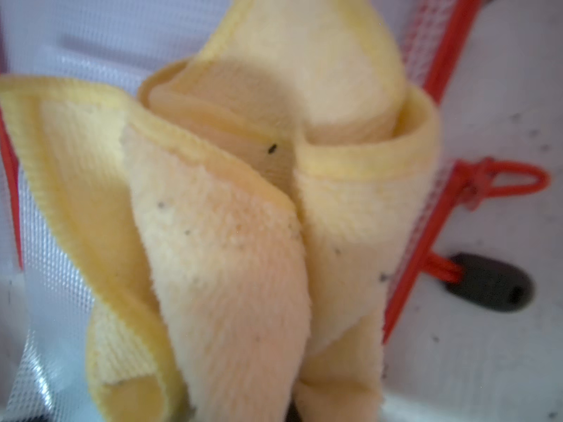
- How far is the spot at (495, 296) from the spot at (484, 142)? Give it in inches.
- Around 1.8 in
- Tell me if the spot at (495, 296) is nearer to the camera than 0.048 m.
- No
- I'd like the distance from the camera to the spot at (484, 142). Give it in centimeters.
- Around 7.6 cm
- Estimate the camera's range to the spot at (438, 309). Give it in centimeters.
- Around 8.6 cm
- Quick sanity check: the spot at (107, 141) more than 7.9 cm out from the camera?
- No
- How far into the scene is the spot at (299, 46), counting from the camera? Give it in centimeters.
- Around 5.9 cm
